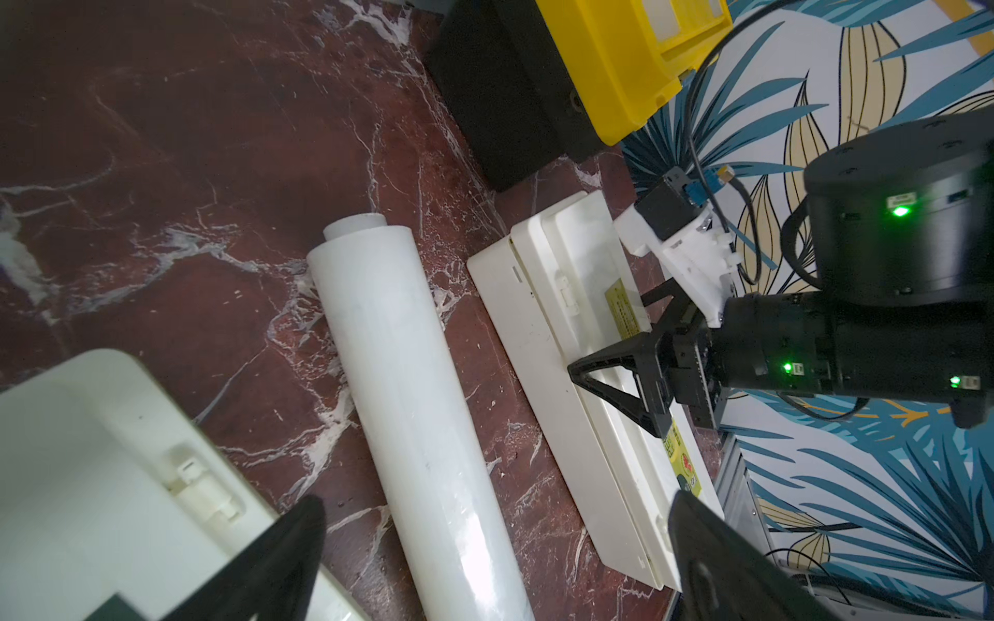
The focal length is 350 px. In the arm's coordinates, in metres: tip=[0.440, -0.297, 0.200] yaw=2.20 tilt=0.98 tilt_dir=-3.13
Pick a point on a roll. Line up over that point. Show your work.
Roll: pixel (367, 270)
Where the gripper would land: (317, 455)
Offset right in the image ≈ -0.001 m
Offset up in the image ≈ 0.099 m
Image right, in the arm's axes = (cos(yaw), sin(yaw)) = (cos(2.20), sin(2.20)) = (-0.589, 0.808)
Image up, in the arm's axes = (-sin(yaw), cos(yaw)) = (-0.808, -0.589)
Move = offset right × image right + offset up × image up = -0.001 × (-0.589, 0.808) + 0.099 × (-0.808, -0.589) = (-0.079, -0.059) m
Goal = tip + move = (0.440, -0.297) + (-0.079, -0.059) = (0.361, -0.356) m
Length of the move = √((-0.079)² + (-0.059)²) = 0.099 m
Lined up to begin with (within 0.02 m)? 0.099 ≥ 0.02, so no
